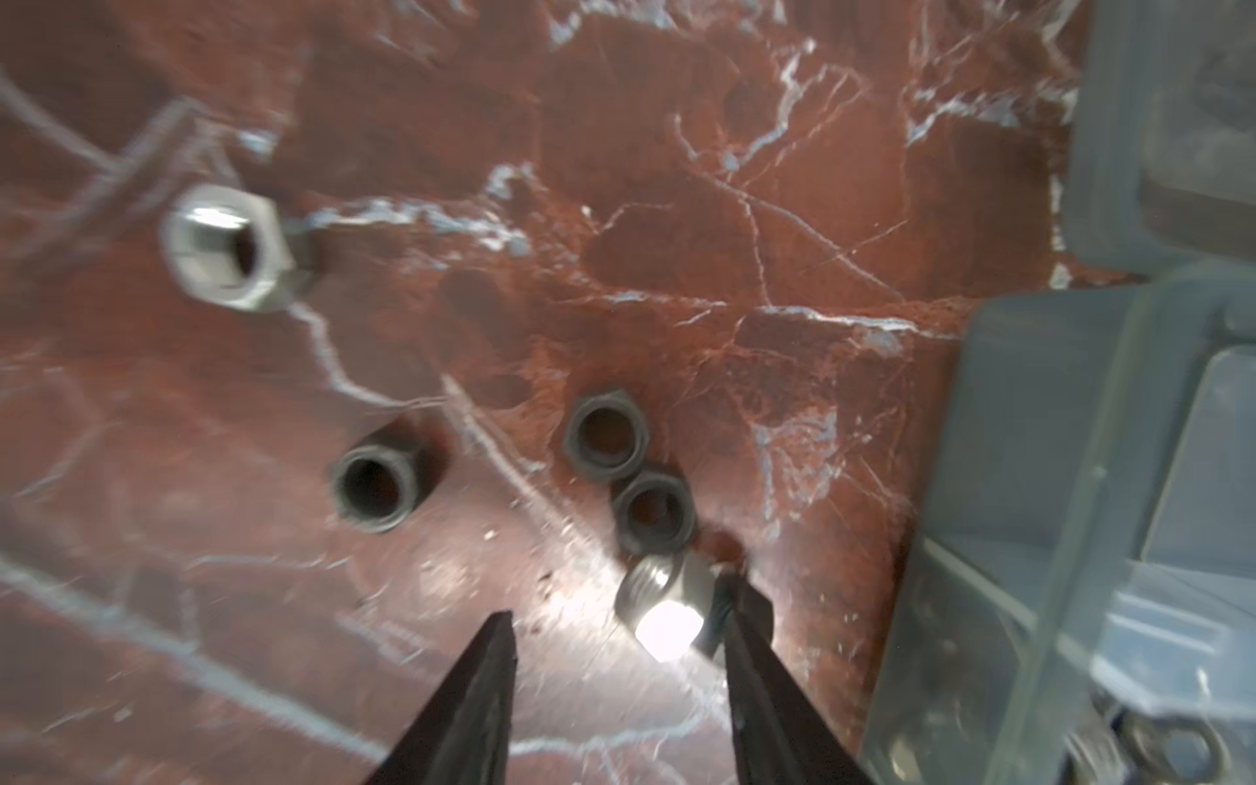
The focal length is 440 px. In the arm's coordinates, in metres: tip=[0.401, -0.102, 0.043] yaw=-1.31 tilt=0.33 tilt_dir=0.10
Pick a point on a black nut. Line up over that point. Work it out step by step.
Black nut: at (608, 429)
Going straight down, the gripper lands at: (616, 572)
Error right in the picture ≈ -0.001 m
Error up in the picture ≈ 0.038 m
Picture right, in the arm's axes = (cos(yaw), sin(yaw)) = (cos(-1.31), sin(-1.31)) = (0.258, -0.966)
Picture up, in the arm's axes = (-sin(yaw), cos(yaw)) = (0.966, 0.258)
Move = error right × picture right + error up × picture up = -0.001 × (0.258, -0.966) + 0.038 × (0.966, 0.258) = (0.036, 0.011) m
Goal = tip + move = (0.401, -0.102) + (0.036, 0.011) = (0.437, -0.091) m
Length of the move = √(0.036² + 0.011²) = 0.038 m
Lined up before the move (within 0.02 m)? 0.038 ≥ 0.02, so no
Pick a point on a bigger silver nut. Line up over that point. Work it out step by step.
Bigger silver nut: at (237, 260)
Going straight down, the gripper lands at: (616, 572)
Error right in the picture ≈ -0.090 m
Error up in the picture ≈ 0.079 m
Picture right, in the arm's axes = (cos(yaw), sin(yaw)) = (cos(-1.31), sin(-1.31)) = (0.258, -0.966)
Picture up, in the arm's axes = (-sin(yaw), cos(yaw)) = (0.966, 0.258)
Move = error right × picture right + error up × picture up = -0.090 × (0.258, -0.966) + 0.079 × (0.966, 0.258) = (0.053, 0.107) m
Goal = tip + move = (0.401, -0.102) + (0.053, 0.107) = (0.454, 0.005) m
Length of the move = √(0.053² + 0.107²) = 0.119 m
Lined up before the move (within 0.02 m)? 0.119 ≥ 0.02, so no
